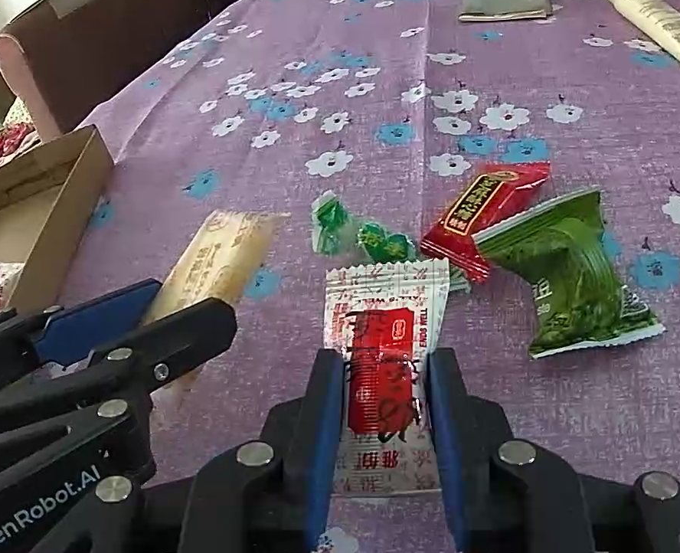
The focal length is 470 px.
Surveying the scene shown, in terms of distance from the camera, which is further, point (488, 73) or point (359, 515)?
point (488, 73)

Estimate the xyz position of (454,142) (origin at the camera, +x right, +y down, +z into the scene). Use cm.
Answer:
(6.2, -7.2, 24.2)

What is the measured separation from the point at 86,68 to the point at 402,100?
1323 millimetres

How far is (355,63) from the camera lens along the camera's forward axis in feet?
1.14

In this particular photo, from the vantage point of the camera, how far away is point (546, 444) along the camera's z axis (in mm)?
131

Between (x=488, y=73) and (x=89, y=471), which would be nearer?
(x=89, y=471)

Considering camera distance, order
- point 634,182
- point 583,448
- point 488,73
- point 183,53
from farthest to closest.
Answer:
point 183,53
point 488,73
point 634,182
point 583,448

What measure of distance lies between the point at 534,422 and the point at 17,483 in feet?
0.47

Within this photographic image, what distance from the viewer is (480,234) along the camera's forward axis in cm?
16.0

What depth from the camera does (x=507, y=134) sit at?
0.23 m

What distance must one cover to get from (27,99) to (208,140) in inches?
48.67

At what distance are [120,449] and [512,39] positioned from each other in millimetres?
355

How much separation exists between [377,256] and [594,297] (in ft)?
0.28

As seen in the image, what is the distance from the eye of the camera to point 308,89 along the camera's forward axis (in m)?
0.33

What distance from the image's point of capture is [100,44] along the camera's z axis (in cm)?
119.9

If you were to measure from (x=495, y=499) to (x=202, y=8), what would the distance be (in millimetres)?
1866

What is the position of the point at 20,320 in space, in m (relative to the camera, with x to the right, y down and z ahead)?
(-0.114, 0.018, 0.139)

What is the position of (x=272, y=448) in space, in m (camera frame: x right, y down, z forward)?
(-0.013, 0.033, 0.085)

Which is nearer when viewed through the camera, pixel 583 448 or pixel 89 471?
pixel 89 471

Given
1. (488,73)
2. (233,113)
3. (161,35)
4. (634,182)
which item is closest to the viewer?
(634,182)

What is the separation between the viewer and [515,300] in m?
0.17

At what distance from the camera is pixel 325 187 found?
25.0 centimetres

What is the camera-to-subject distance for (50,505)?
7.0 cm
